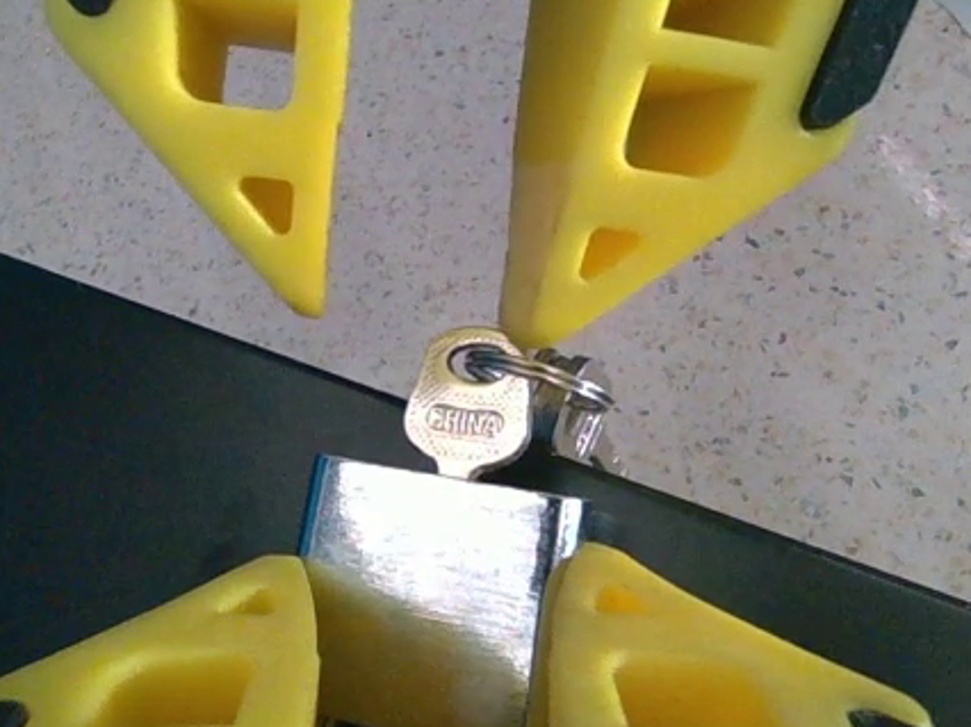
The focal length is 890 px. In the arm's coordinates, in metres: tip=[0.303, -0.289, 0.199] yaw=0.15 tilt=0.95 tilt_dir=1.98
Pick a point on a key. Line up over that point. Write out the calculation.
Key: at (466, 422)
Going straight down, the gripper lands at: (431, 616)
Error right in the image ≈ 0.005 m
Error up in the image ≈ 0.020 m
Image right, in the arm's axes = (cos(yaw), sin(yaw)) = (cos(0.15), sin(0.15)) = (0.989, 0.149)
Image up, in the arm's axes = (-sin(yaw), cos(yaw)) = (-0.149, 0.989)
Move = error right × image right + error up × image up = 0.005 × (0.989, 0.149) + 0.020 × (-0.149, 0.989) = (0.002, 0.021) m
Goal = tip + move = (0.303, -0.289) + (0.002, 0.021) = (0.305, -0.268) m
Distance to move = √(0.002² + 0.021²) = 0.021 m
Lined up already (within 0.02 m)? 0.021 ≥ 0.02, so no
